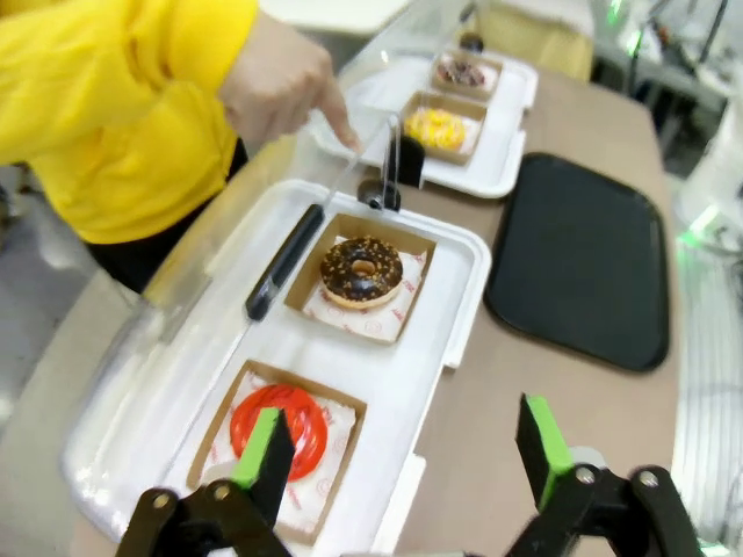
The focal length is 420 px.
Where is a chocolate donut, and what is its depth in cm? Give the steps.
Position in the image: (362, 267)
Edges: (323, 280), (402, 265)
Apparent size = √((402 - 323)² + (280 - 265)²) = 80 px
Real size ≈ 9.1 cm
Depth = focal length · real size / apparent size = 420 · 9.1 / 80 = 47.8 cm
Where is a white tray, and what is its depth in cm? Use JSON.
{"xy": [135, 440], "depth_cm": 24.8}
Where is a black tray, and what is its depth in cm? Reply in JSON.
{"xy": [578, 279], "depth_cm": 50.5}
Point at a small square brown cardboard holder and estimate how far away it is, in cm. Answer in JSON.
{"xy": [276, 376], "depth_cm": 40.0}
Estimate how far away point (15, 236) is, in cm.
163.9
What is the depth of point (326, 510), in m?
0.350
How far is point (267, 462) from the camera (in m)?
0.112
